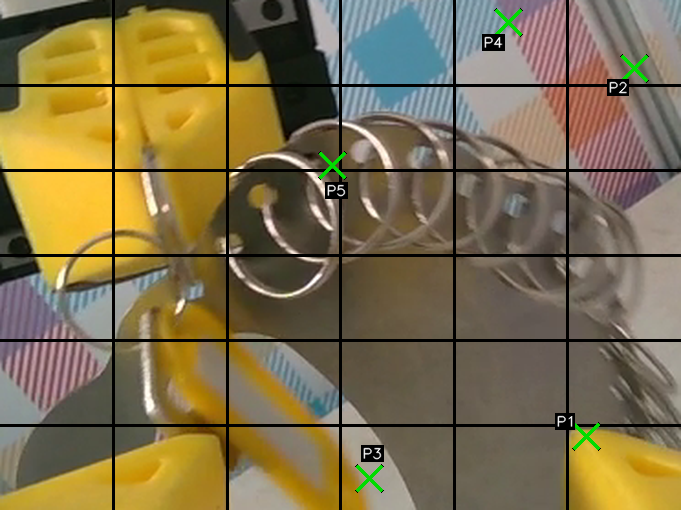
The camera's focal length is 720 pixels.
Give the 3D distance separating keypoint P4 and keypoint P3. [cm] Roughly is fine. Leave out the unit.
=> 52
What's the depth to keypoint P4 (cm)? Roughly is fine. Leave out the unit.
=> 81
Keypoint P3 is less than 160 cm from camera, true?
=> yes
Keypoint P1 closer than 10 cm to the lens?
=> yes
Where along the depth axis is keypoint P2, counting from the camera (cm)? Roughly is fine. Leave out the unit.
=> 84
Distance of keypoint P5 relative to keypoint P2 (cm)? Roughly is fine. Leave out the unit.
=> 83
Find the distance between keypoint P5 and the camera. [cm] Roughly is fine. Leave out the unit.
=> 11
